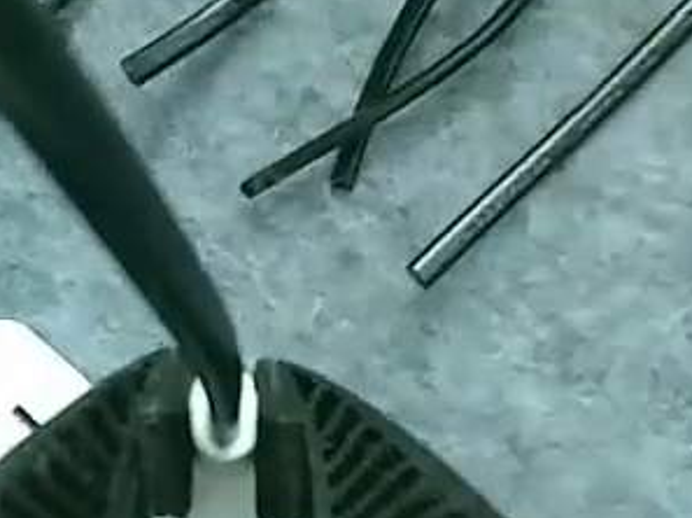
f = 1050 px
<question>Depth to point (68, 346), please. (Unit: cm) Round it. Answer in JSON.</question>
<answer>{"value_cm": 19}</answer>
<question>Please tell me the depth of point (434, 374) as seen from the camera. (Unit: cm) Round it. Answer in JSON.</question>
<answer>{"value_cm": 19}</answer>
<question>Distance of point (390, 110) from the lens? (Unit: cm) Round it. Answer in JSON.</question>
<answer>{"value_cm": 18}</answer>
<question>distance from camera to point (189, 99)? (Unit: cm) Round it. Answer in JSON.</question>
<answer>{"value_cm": 19}</answer>
